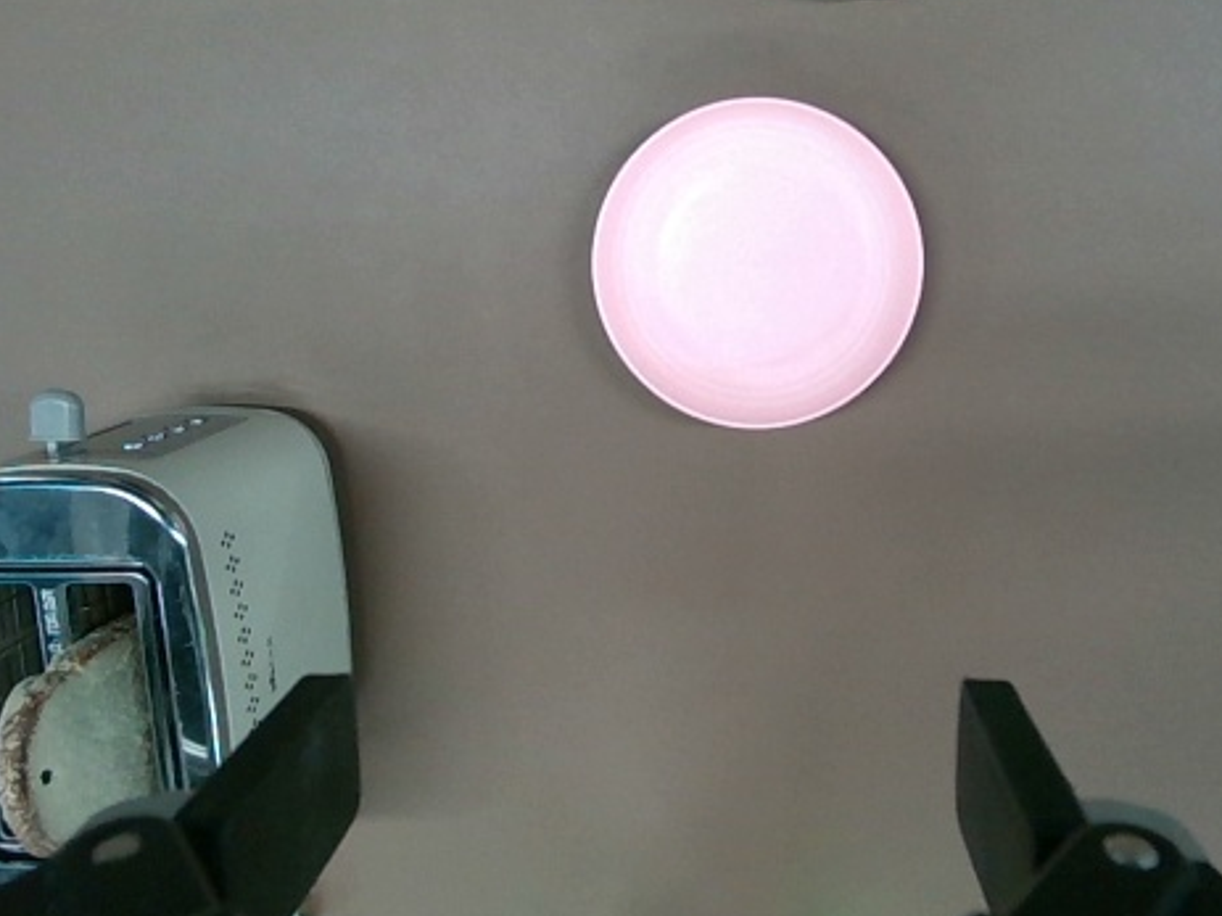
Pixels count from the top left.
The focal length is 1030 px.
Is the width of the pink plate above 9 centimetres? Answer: Yep.
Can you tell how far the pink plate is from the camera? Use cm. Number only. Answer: 63.3
